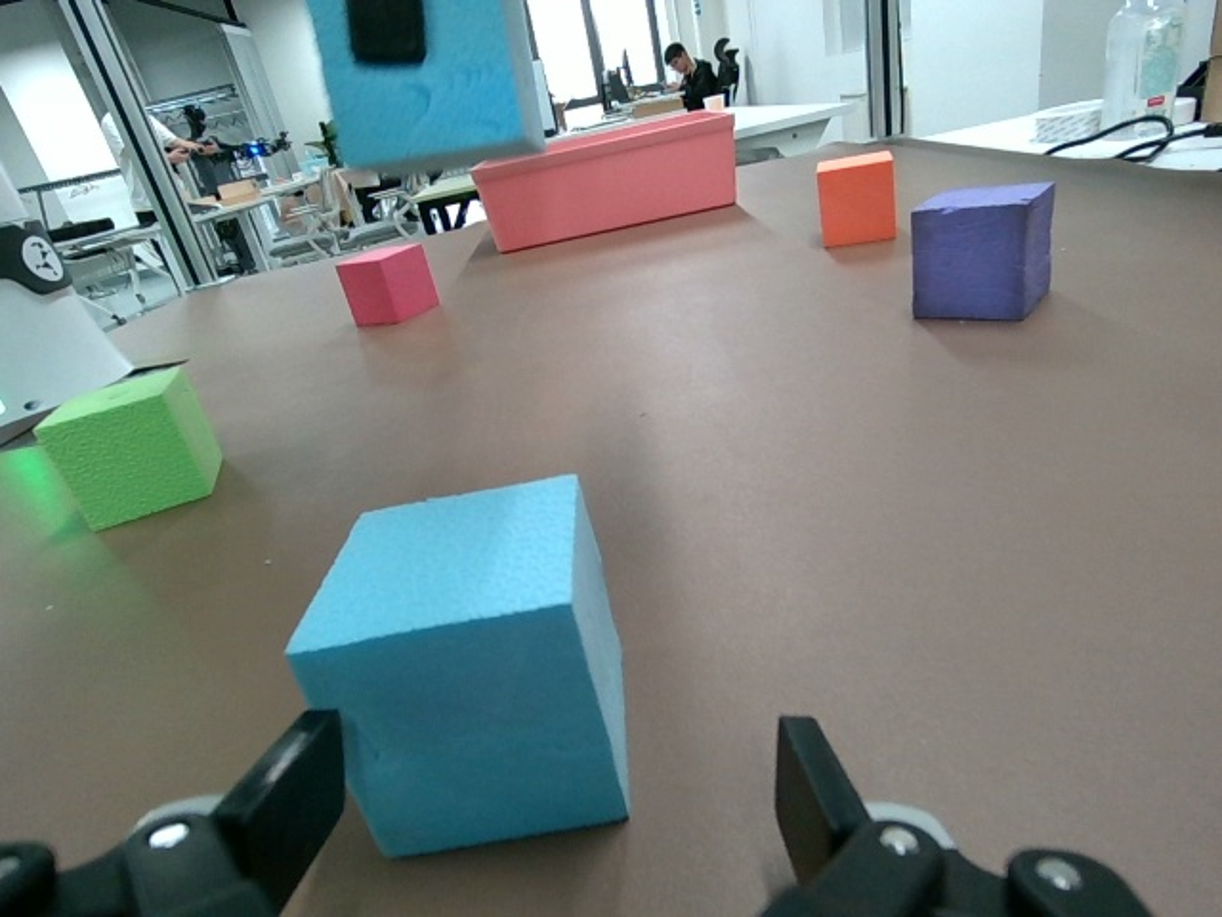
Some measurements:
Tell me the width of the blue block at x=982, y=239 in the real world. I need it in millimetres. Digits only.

75

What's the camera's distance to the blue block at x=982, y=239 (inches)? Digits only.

15.2

